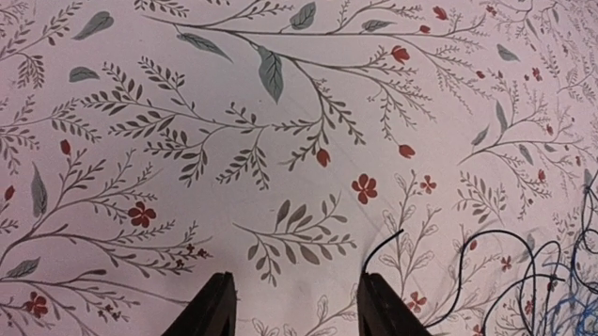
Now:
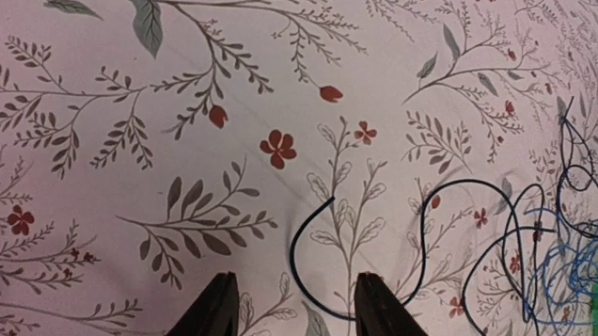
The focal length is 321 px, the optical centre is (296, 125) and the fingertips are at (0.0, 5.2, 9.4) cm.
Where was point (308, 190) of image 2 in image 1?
[382, 223]
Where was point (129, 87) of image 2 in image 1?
[254, 123]
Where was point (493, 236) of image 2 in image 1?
[514, 279]
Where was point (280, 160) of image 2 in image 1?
[365, 197]
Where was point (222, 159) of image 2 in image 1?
[322, 191]
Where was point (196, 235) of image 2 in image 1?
[295, 246]
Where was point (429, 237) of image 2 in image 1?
[464, 272]
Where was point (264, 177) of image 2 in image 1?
[352, 208]
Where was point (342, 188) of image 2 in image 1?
[406, 225]
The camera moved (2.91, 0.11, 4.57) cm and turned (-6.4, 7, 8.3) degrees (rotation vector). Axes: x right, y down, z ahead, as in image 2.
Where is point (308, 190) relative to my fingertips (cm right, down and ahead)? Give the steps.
Match in image 1: (382, 223)
Lens distortion: too large to triangulate
Estimated depth ≈ 14.4 cm
Right of the camera = (x - centre x) * depth / focal length = (308 - 296) * 14.4 / 321 = 0.5 cm
Down from the camera = (y - centre y) * depth / focal length = (190 - 125) * 14.4 / 321 = 2.9 cm
From the fingertips = (right, down, depth) - fingertips = (0.5, 2.9, 14.4) - (0.0, 5.2, 9.4) = (0.5, -2.3, 5.0) cm
Would the fingertips close on that exact spot? no
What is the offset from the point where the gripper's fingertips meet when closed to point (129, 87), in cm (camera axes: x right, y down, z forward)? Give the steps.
Match in image 1: (254, 123)
Lens distortion: too large to triangulate
Estimated depth ≈ 13.4 cm
Right of the camera ≈ -7.7 cm
Down from the camera ≈ -1.8 cm
From the fingertips = (right, down, depth) - fingertips = (-7.7, -1.8, 13.4) - (0.0, 5.2, 9.4) = (-7.7, -7.0, 4.0) cm
Would the fingertips close on that exact spot? no
